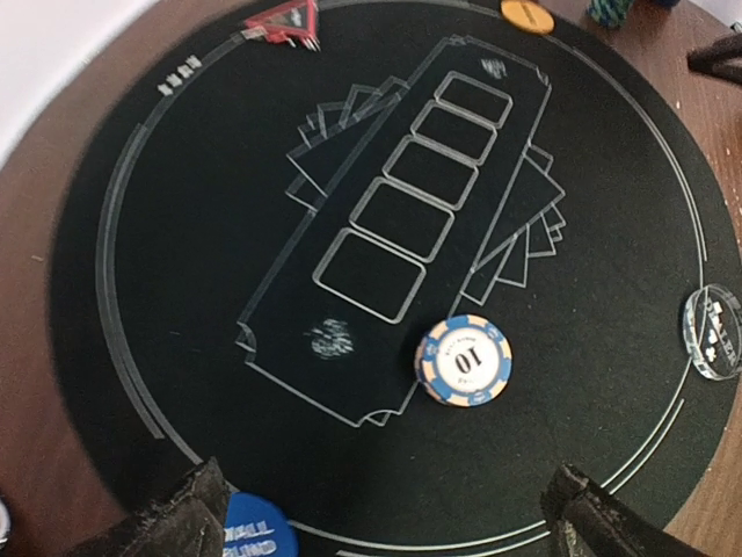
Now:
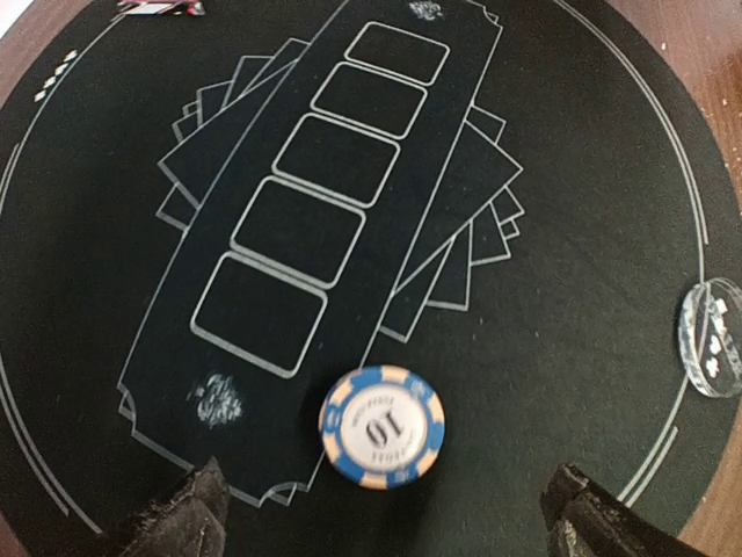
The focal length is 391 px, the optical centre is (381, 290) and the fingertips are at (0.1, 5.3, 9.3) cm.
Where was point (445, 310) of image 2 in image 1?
[509, 285]
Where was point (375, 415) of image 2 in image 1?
[463, 349]
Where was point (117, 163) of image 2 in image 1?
[248, 150]
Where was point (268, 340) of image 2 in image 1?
[377, 295]
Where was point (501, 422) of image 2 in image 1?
[548, 372]
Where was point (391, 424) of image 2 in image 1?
[473, 356]
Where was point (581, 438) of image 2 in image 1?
[608, 394]
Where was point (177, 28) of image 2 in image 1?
[295, 56]
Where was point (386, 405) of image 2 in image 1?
[471, 342]
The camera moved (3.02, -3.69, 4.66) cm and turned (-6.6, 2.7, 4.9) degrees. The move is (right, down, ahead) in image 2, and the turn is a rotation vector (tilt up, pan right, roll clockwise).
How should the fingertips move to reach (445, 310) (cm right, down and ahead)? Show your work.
Same point in image 1: (509, 285)
Lens distortion: small
With the camera's turn undone = (509, 285) rotated by (6.6, -2.7, -4.9) degrees = (487, 230)
Shift in y = 230 - 310 = -80 px
Pixels from centre = 230 - 290 = -60 px
Depth = (focal length * move down - pixels from centre * move ahead) / shift = (391 * (-3.69) - (-60) * 4.66) / (-80) = (-1442.79 - (-279.6)) / (-80) = -1163.19 / (-80) = 14.5 cm
Right of the camera = (x - centre x) * depth / focal length = (445 - 381) * 14.5 / 391 = 2.4 cm
Down from the camera = (y - centre y) * depth / focal length = (310 - 290) * 14.5 / 391 = 0.7 cm
From the fingertips = (right, down, depth) - fingertips = (2.4, 0.7, 14.5) - (0.1, 5.3, 9.3) = (2.3, -4.6, 5.2) cm
If I closed now, would that point be between the fingertips? no
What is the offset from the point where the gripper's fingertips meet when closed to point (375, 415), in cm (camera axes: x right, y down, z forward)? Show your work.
Same point in image 1: (463, 349)
Lens distortion: small
With the camera's turn undone = (463, 349) rotated by (6.6, -2.7, -4.9) degrees = (446, 297)
Shift in y = 297 - 415 = -118 px
Pixels from centre = 297 - 290 = 7 px
Depth = (focal length * move down - pixels from centre * move ahead) / shift = (391 * (-3.69) - 7 * 4.66) / (-118) = (-1442.79 - 32.62) / (-118) = -1475.41 / (-118) = 12.5 cm
Right of the camera = (x - centre x) * depth / focal length = (375 - 381) * 12.5 / 391 = -0.2 cm
Down from the camera = (y - centre y) * depth / focal length = (415 - 290) * 12.5 / 391 = 4.0 cm
From the fingertips = (right, down, depth) - fingertips = (-0.2, 4.0, 12.5) - (0.1, 5.3, 9.3) = (-0.3, -1.3, 3.2) cm
If I closed now, would that point be between the fingertips? no
